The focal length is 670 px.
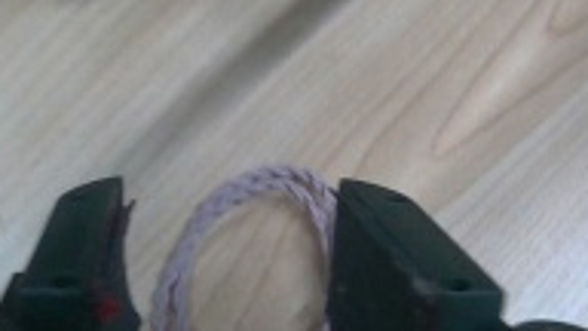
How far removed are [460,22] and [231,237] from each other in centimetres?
8.5

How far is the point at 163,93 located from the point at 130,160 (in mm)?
20

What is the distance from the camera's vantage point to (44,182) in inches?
6.01

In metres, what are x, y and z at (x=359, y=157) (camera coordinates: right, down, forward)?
(0.015, -0.002, 0.167)

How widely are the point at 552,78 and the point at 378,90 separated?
0.145 ft

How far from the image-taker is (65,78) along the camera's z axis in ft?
0.543

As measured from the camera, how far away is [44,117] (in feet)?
0.524

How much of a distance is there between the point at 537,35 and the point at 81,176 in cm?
12.3

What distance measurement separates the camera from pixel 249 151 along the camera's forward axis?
0.536 ft

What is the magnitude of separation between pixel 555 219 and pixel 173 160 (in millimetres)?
90

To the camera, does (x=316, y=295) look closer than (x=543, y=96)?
Yes

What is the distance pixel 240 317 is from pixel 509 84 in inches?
3.58

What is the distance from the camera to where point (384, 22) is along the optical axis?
0.185 metres

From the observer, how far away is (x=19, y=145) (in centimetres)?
15.6

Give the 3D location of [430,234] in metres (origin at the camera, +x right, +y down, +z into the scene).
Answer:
(0.017, 0.009, 0.089)

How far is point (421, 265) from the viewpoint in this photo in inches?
3.15

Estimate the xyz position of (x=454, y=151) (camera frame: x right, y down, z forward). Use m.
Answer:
(0.037, -0.003, 0.170)

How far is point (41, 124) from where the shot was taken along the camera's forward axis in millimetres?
159

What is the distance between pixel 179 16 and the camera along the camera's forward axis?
0.178 m

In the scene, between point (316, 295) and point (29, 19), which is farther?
point (29, 19)
